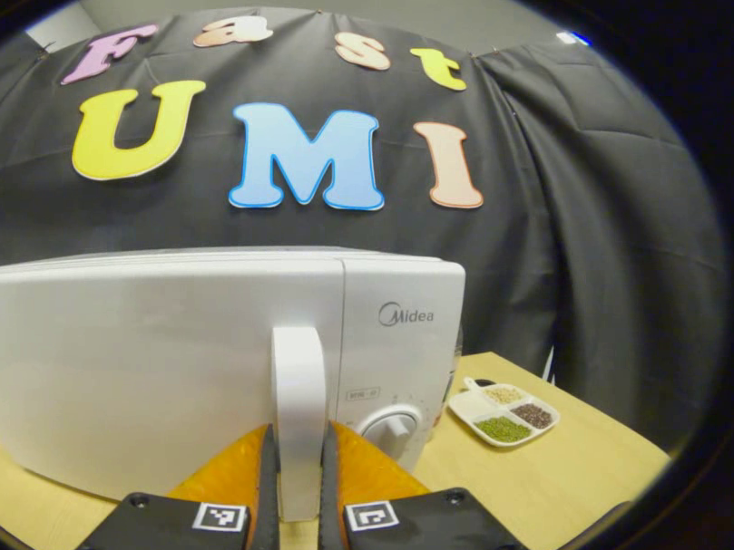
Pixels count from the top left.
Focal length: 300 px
Measured from the camera, the farther of the upright white door handle at (298, 400) and the white divided dish at (503, 411) is the white divided dish.
The round dial at (391, 426) sits deeper in the scene than the white microwave oven at (141, 364), by 0.038 m.
Between the surface at (304, 325) and the surface at (106, 120), the object deeper in the scene is the surface at (106, 120).
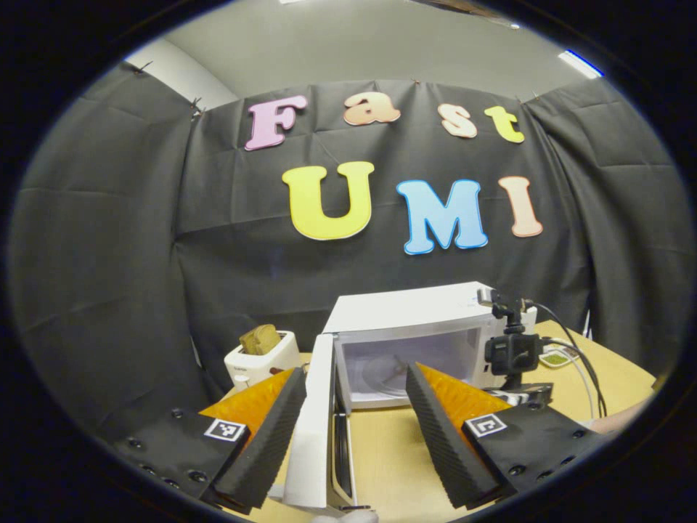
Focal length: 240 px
Measured from the camera, the farther of the white microwave at (409, 326) and the white toaster at (261, 359) is the white toaster.
The surface at (287, 269) sits deeper in the scene than the surface at (331, 324), by 0.360 m.
Between the surface at (547, 232) and the surface at (253, 378), the object deeper in the scene is the surface at (547, 232).
